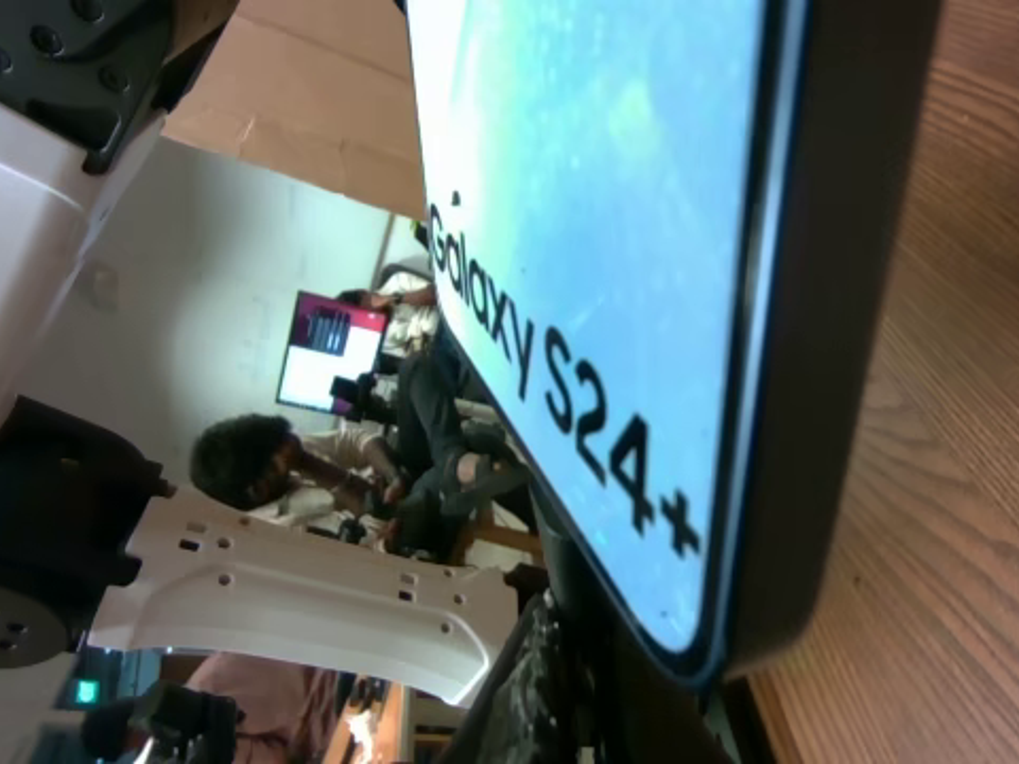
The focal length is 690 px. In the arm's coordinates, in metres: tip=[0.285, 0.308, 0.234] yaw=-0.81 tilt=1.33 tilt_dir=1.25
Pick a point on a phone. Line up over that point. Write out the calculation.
Phone: at (667, 139)
Where the gripper would land: right of the picture
Error right in the picture ≈ 0.068 m (measured parallel to the ground, though from here the point appears left of the landing spot)
Error up in the picture ≈ 0.004 m
Picture right, in the arm's axes = (cos(yaw), sin(yaw)) = (cos(-0.81), sin(-0.81)) = (0.689, -0.724)
Picture up, in the arm's axes = (-sin(yaw), cos(yaw)) = (0.724, 0.689)
Move = error right × picture right + error up × picture up = 0.068 × (0.689, -0.724) + 0.004 × (0.724, 0.689) = (0.050, -0.046) m
Target = tip + move = (0.285, 0.308) + (0.050, -0.046) = (0.335, 0.262) m
Length of the move = √(0.050² + (-0.046)²) = 0.068 m
Lined up before the move (within 0.02 m)? 0.068 ≥ 0.02, so no
